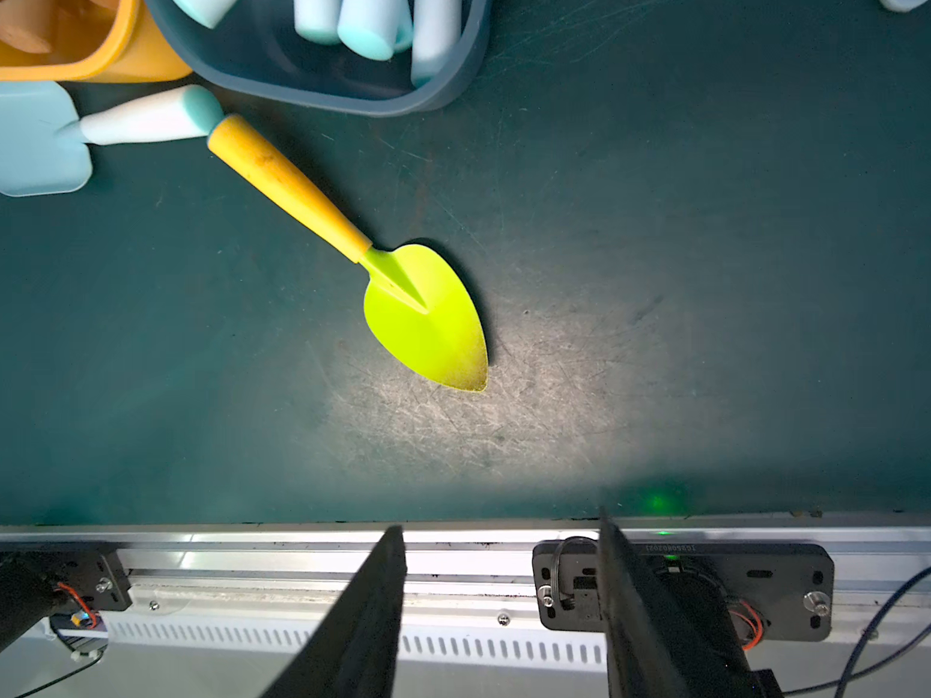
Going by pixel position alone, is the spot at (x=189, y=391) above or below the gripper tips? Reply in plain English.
The spot at (x=189, y=391) appears above the gripper tips in the picture.

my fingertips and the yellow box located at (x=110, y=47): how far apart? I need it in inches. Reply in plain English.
Roughly 11 in.

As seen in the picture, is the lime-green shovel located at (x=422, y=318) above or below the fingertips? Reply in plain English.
The lime-green shovel located at (x=422, y=318) appears above the fingertips in the picture.

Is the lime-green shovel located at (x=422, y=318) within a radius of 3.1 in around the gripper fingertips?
No

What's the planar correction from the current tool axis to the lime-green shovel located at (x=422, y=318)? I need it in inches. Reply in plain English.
You'd move 2 in to the left and 1 in down.

